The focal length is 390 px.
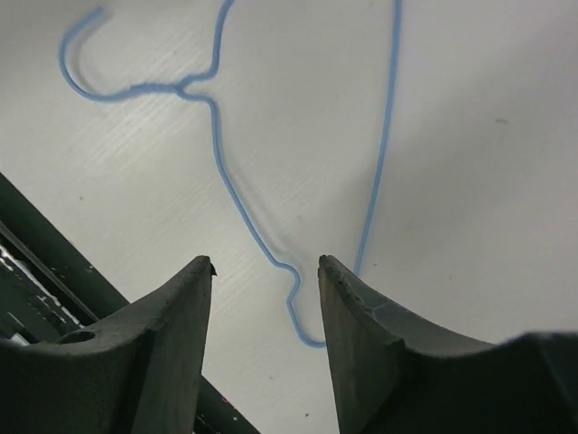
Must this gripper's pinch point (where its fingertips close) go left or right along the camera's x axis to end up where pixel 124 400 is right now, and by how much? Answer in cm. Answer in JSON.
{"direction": "left", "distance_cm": 1.7}

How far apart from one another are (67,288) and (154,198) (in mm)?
108

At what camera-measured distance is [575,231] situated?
308mm

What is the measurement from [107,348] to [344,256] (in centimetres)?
25.5

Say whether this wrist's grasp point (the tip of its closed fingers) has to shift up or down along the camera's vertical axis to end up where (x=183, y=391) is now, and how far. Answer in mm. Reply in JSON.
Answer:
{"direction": "down", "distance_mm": 29}

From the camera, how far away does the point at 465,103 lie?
0.28 meters

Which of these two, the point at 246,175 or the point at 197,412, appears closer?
the point at 246,175

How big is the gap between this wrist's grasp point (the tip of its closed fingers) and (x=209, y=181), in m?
0.15

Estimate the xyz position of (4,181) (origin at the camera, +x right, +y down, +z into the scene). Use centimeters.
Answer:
(-21.7, -2.7, 28.3)

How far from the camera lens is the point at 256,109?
27.7cm

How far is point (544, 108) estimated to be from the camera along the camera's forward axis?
0.28 meters

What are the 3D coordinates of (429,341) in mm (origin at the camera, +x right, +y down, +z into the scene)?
(25, 22, 72)

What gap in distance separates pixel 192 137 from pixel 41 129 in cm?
11.2

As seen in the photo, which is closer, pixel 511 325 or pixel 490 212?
pixel 490 212

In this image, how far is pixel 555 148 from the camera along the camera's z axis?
0.29 meters

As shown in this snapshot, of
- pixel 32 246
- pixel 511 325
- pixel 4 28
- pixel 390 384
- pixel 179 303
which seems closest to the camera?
pixel 390 384

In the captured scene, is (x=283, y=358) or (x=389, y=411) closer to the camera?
(x=389, y=411)

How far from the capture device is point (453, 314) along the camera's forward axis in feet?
1.05

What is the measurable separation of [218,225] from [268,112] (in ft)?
0.30

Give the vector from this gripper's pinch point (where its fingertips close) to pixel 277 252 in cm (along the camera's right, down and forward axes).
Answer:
(0.1, 1.0, 15.4)

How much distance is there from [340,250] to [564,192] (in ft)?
0.56

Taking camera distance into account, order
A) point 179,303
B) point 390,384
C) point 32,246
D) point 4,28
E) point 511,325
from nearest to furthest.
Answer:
point 390,384 < point 179,303 < point 4,28 < point 32,246 < point 511,325

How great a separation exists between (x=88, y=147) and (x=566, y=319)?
39.8cm

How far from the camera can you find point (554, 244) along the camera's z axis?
1.018 ft

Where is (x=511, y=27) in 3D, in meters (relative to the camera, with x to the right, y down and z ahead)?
(0.150, -0.128, 0.271)

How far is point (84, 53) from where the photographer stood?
0.26 metres

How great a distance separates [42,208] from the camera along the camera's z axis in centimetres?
28.9
